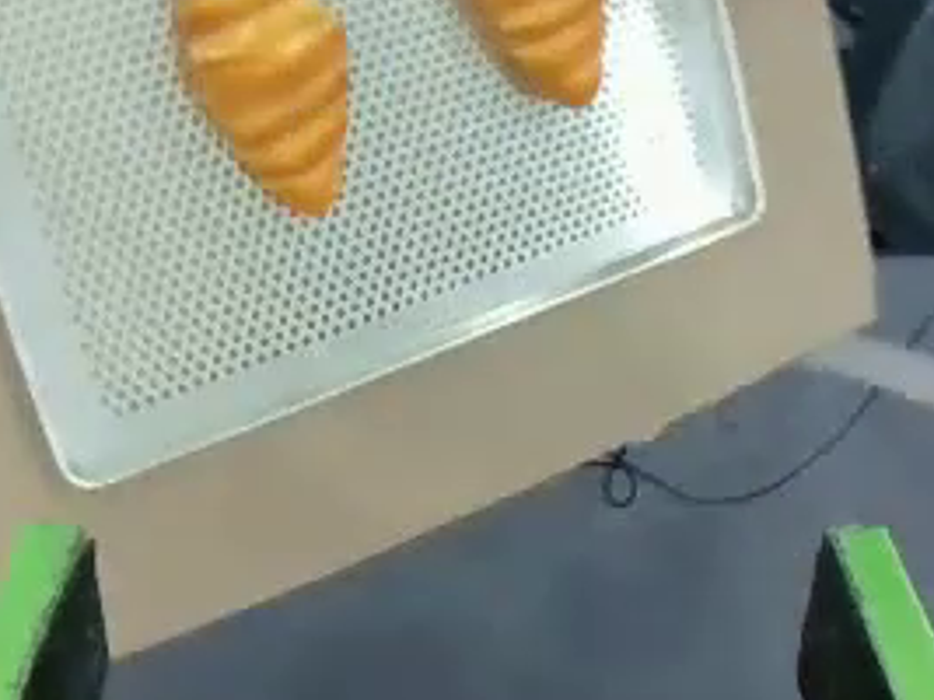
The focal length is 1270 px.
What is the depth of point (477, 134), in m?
0.638
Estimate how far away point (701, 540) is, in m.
1.831
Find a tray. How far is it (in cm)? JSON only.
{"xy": [173, 309], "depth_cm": 58.1}
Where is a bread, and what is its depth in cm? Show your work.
Position in the image: (260, 36)
Edges: (201, 101), (335, 12)
Size in pixels = sqrt((335 - 201)**2 + (101 - 12)**2) = 161 px
Physical size ~ 7.1 cm
Depth = focal length * physical size / size in pixels = 1270 * 7.1 / 161 = 56.0 cm
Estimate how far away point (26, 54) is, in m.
0.541
